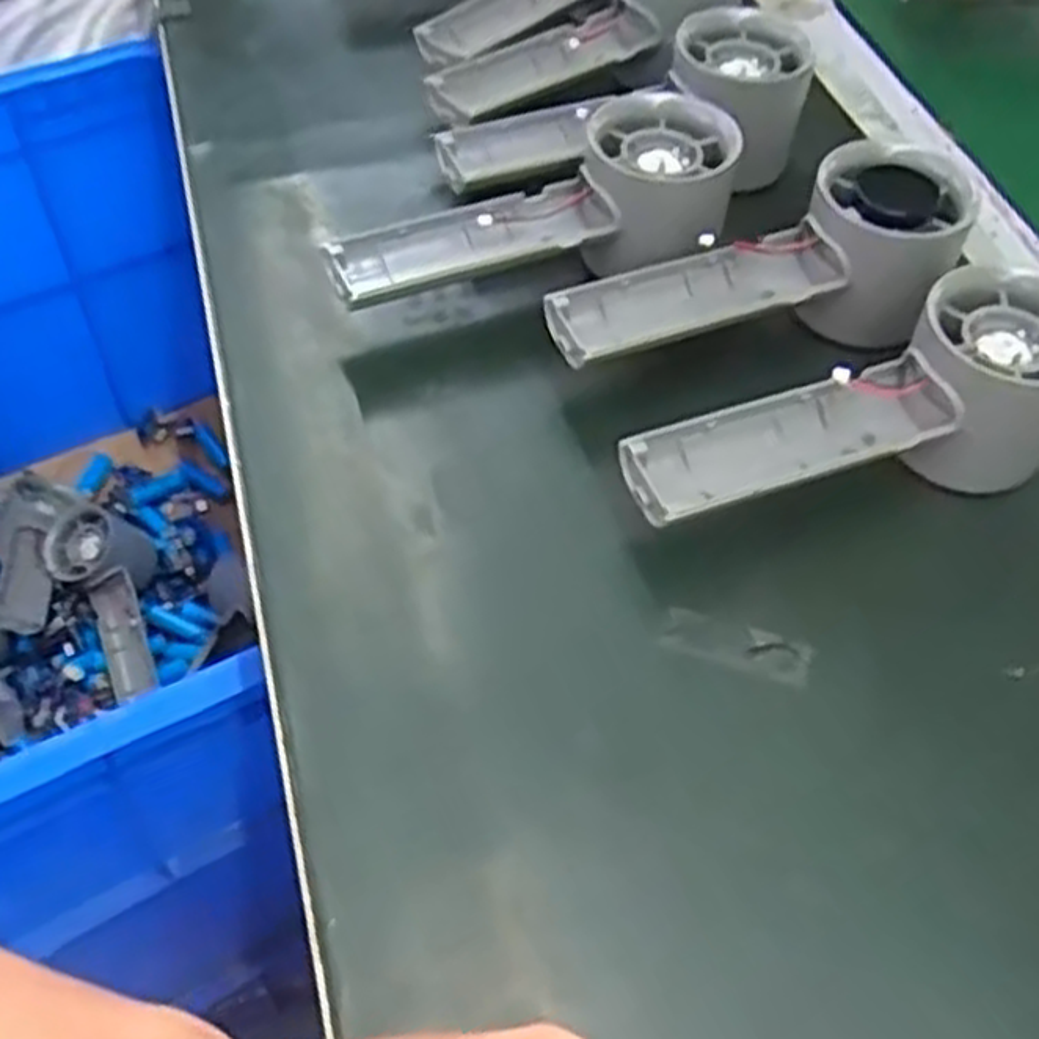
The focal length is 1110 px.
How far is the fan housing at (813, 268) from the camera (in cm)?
41.6
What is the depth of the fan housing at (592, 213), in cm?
43.7
